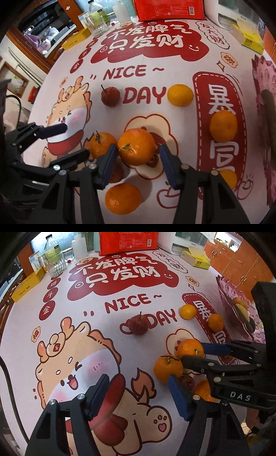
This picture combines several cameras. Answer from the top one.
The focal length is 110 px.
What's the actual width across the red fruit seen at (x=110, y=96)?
I'd put it at 3.0cm.

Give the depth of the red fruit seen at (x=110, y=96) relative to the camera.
That's 15.4cm.

